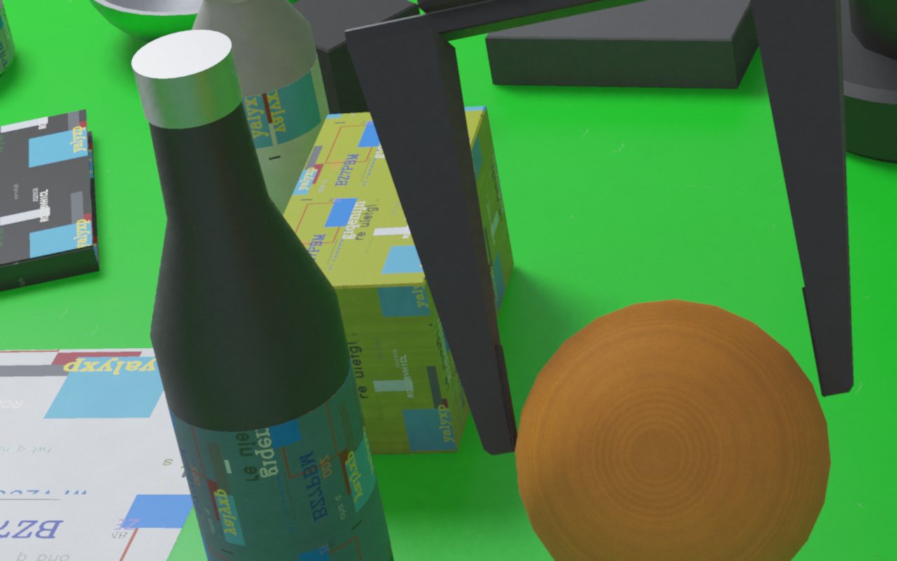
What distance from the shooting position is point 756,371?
25.60 inches

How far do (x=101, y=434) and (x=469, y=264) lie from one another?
41.9 centimetres

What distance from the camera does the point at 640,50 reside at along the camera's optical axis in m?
1.24

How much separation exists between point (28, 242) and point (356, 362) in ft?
0.77

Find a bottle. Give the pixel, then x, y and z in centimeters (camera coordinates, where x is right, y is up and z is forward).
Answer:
(249, 334), at (-6.0, -1.6, 83.8)

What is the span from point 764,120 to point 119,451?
0.33 m

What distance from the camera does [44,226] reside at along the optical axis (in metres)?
1.20

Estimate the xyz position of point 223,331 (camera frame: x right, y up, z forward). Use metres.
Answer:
(-0.068, -0.015, 0.837)

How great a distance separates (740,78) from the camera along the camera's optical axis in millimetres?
1233

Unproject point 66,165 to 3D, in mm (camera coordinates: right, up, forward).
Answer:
(-172, 52, 1245)

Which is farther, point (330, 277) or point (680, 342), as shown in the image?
point (330, 277)

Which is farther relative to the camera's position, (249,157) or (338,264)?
(338,264)

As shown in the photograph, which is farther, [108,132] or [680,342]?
[108,132]

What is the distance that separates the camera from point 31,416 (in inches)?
43.06

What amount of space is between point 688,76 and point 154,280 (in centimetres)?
25.7

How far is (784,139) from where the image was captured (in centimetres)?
67.1

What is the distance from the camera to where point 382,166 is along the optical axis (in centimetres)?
106.5

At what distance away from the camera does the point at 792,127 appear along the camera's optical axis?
671 millimetres
